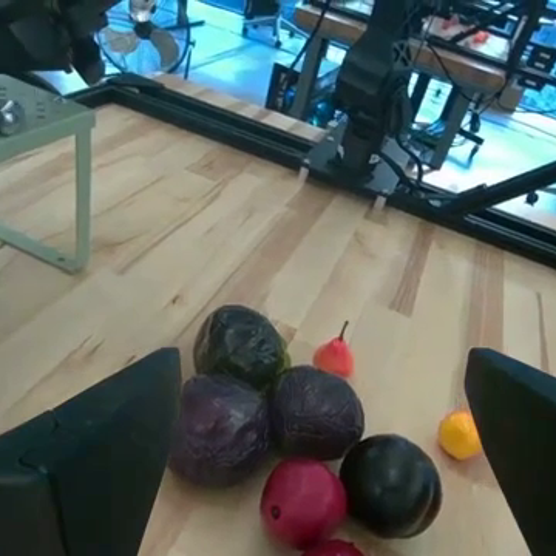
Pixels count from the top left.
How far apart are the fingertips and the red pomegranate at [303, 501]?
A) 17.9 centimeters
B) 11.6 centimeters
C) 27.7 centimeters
A

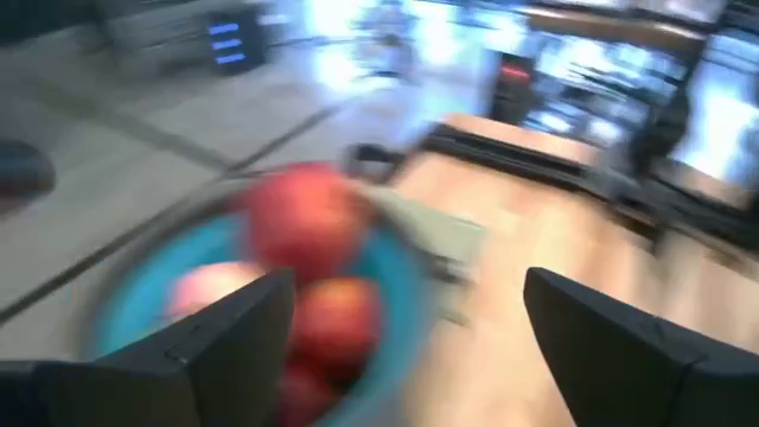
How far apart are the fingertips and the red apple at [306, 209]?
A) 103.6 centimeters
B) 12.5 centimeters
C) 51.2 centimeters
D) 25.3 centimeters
B

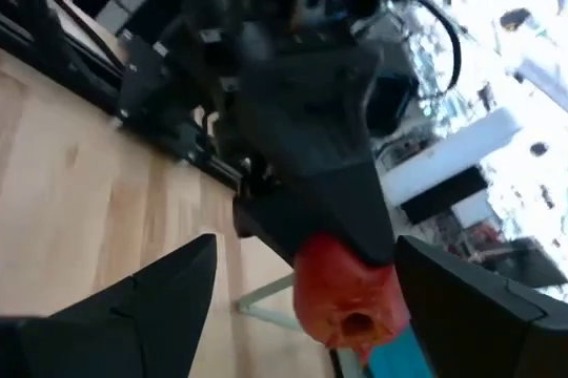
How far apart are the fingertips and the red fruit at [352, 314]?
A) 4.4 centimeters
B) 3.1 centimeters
B

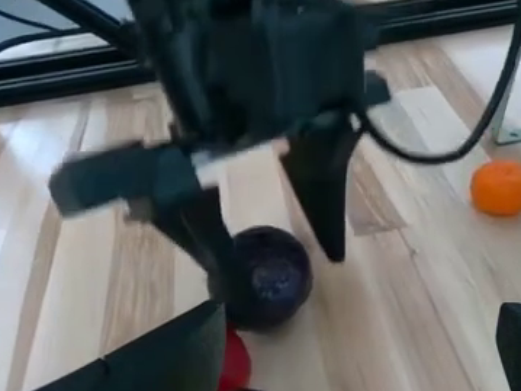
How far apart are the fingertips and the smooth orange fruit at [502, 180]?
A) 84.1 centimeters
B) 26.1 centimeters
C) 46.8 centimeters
B

